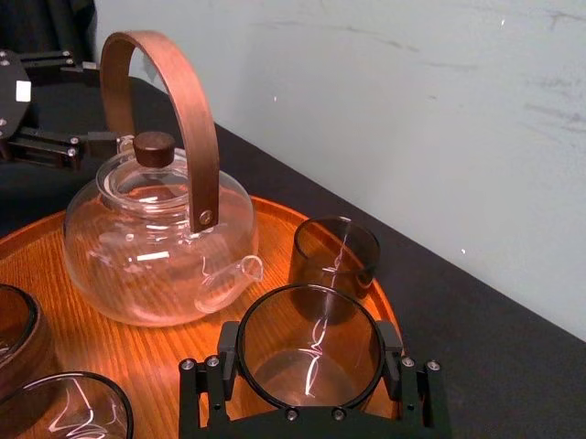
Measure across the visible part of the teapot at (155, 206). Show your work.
True span ~ 18.4 cm
Edge pixels: (130, 31), (172, 324)
Apparent span = sqrt((172 - 130)**2 + (324 - 31)**2) = 296 px
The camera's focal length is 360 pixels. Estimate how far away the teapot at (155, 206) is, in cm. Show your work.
Distance = focal length * true span / apparent span = 360 * 18.4 / 296 = 22.4 cm
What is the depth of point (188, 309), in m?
0.245
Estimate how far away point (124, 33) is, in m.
0.203
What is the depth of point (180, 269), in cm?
23.3
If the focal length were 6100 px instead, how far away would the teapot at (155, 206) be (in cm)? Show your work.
Distance = focal length * true span / apparent span = 6100 * 18.4 / 296 = 379.2 cm
